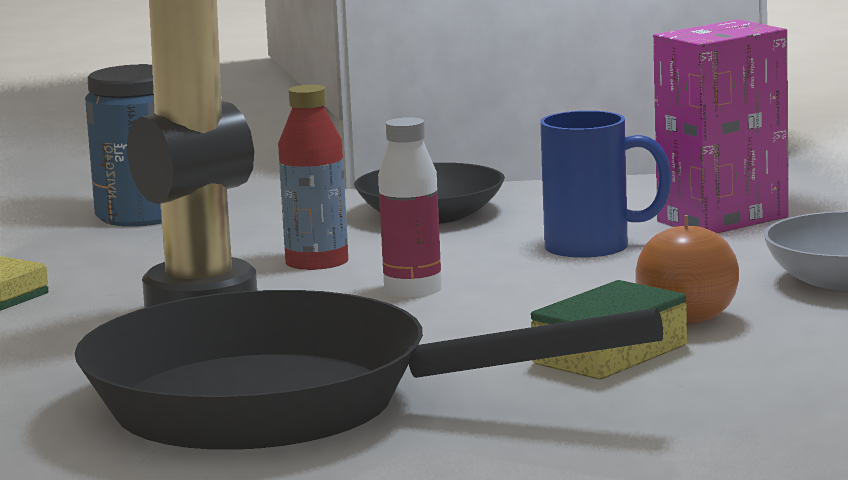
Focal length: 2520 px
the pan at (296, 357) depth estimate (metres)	1.82
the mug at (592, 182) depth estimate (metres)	2.04
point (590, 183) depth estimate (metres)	2.04
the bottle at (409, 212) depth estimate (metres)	1.95
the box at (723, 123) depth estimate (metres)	2.09
